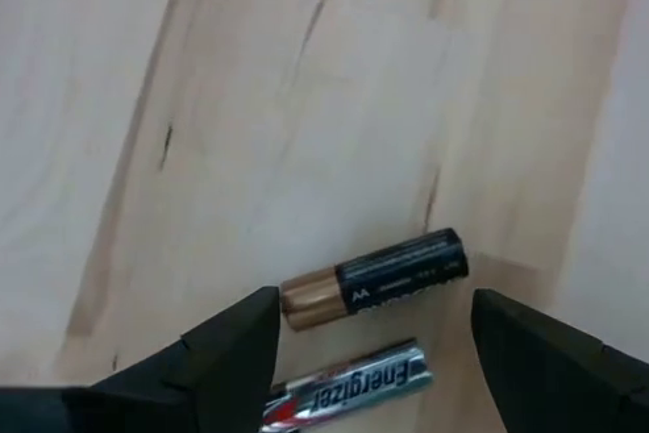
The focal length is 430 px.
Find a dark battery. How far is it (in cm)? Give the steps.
Position in the image: (374, 277)
Endpoints: (365, 255), (381, 302)
Span in the image = sqrt((381 - 365)^2 + (302 - 255)^2) = 50 px
Real span ≈ 1.3 cm
Distance from the camera = focal length * real span / span in the image = 430 * 1.3 / 50 = 11.2 cm
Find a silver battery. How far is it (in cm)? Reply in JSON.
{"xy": [345, 390], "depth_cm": 11.3}
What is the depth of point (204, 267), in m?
0.128
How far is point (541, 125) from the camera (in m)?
0.125
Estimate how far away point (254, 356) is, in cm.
8.2
